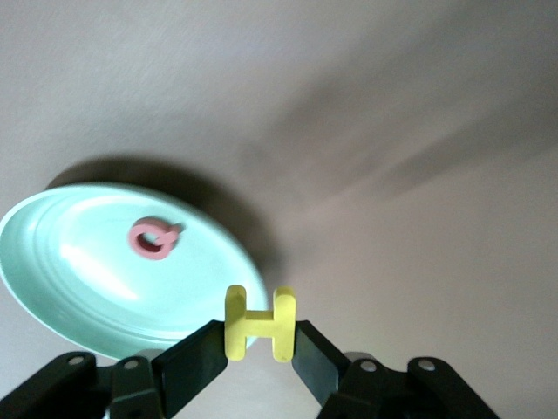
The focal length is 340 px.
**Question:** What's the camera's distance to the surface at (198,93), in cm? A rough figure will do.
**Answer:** 19 cm

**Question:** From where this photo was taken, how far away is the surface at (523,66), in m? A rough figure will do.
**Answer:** 0.17 m

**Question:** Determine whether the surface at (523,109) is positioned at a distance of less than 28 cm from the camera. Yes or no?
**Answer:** yes

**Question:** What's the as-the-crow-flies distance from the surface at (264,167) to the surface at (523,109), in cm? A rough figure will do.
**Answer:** 15 cm

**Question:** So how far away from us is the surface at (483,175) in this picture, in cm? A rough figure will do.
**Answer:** 20 cm

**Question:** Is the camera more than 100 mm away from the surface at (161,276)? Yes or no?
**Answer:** yes

